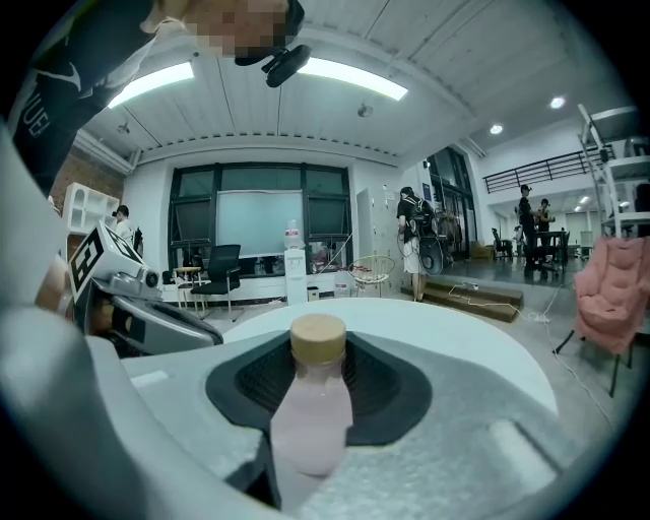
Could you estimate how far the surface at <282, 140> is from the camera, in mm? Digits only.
2335
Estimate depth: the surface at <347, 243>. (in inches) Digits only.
121.2
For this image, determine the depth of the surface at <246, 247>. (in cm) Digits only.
264.0
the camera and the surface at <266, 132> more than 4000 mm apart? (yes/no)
No.
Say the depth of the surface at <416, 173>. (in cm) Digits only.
328.8
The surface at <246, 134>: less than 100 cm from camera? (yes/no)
No.
